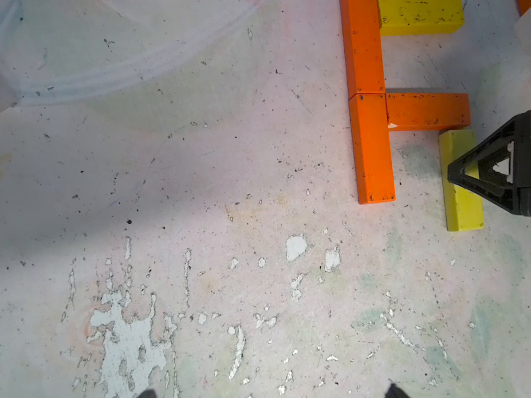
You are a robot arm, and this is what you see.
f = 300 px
[request] The yellow block located at column 414, row 13: still ahead of the fingertips after they advance 480 millimetres in the direction they face?
a: No
b: Yes
[reply] a
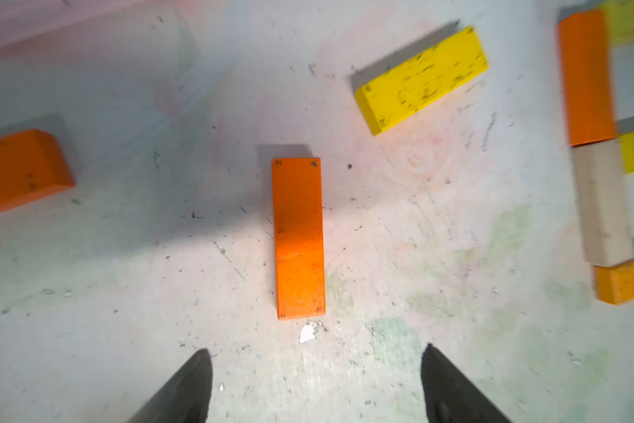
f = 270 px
[request] The orange block located at column 296, row 173: still ahead of the fingertips after they advance 170 millimetres in the direction they face?
a: Yes
b: No
[reply] b
